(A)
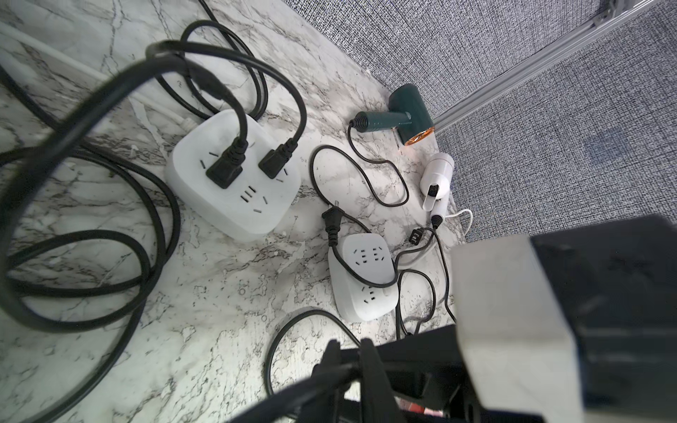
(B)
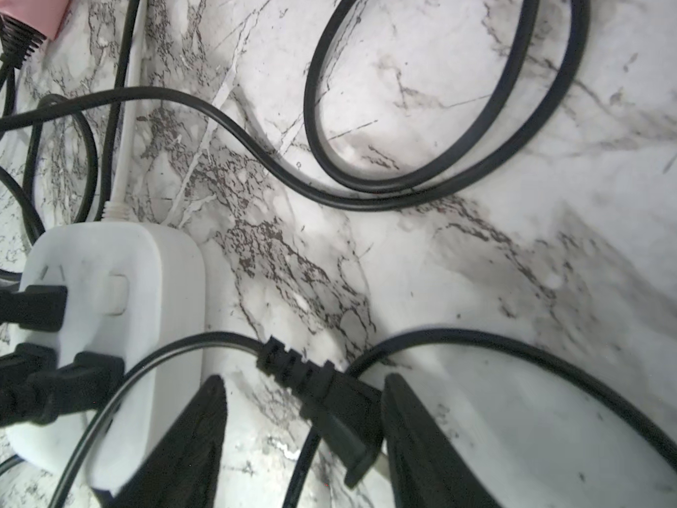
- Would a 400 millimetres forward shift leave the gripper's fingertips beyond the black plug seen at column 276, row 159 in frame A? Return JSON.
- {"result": true}
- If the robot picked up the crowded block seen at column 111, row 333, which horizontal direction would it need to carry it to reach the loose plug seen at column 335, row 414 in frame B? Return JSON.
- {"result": "right"}
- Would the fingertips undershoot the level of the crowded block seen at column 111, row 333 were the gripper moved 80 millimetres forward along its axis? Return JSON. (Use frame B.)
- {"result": false}
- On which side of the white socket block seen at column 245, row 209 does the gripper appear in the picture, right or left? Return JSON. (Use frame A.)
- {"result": "right"}
